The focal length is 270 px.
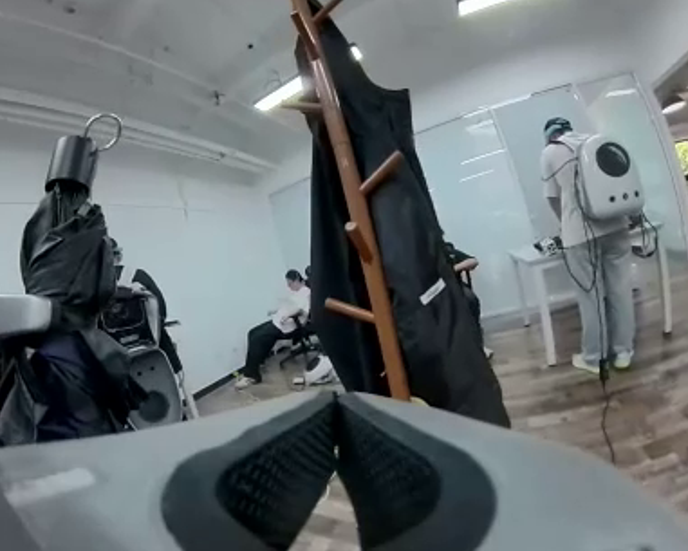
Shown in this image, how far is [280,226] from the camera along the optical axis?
4.245m

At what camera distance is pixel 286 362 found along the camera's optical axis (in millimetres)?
3408

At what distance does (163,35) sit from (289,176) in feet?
8.420

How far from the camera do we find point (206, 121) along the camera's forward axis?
10.423 feet

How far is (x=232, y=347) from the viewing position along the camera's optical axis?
3263mm

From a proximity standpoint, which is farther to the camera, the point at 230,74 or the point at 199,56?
the point at 230,74

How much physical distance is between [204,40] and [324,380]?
395.2cm

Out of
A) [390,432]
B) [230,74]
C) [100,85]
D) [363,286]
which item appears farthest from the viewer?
[230,74]

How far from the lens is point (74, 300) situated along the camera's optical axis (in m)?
0.137

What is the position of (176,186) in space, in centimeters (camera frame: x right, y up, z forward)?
(-210.4, 109.9, 297.6)

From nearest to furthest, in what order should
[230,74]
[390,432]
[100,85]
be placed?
[390,432] < [100,85] < [230,74]

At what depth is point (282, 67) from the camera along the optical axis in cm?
285.0

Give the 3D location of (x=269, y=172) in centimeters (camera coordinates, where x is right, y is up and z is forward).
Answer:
(-120.1, 167.9, 417.4)

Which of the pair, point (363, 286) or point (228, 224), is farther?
point (228, 224)

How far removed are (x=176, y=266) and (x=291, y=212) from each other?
194.6cm

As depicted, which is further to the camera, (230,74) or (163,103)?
(230,74)

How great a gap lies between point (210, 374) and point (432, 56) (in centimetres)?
491.8

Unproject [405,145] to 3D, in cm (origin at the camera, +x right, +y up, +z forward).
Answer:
(11.9, 24.6, 48.2)

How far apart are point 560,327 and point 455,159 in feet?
7.384

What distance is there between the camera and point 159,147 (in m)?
2.490

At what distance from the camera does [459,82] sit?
292.7 cm

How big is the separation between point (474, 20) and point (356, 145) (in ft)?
12.768

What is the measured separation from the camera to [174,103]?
8.870ft
